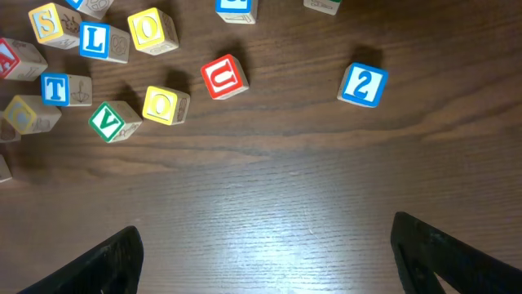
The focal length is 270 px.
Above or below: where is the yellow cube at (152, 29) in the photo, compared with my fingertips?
In the photo, the yellow cube at (152, 29) is above the fingertips.

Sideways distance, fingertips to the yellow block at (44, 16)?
Probably 0.200 metres left.

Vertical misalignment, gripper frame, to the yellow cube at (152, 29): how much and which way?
Just 0.068 metres up.

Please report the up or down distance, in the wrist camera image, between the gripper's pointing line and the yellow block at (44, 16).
Target offset 0.079 metres up.

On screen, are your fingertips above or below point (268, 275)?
In the shot, the fingertips are above point (268, 275).

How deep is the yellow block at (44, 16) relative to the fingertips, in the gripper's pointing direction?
Roughly 0.198 metres ahead of the tips.

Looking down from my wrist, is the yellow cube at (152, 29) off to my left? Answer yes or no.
yes

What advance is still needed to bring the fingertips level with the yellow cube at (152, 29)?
That'd be 0.179 metres.

